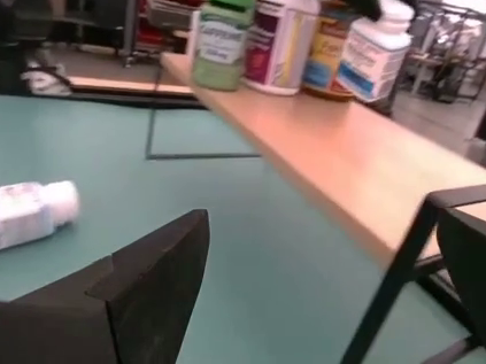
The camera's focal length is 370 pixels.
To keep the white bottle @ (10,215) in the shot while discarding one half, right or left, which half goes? Right
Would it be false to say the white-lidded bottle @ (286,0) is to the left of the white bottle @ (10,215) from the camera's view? Yes
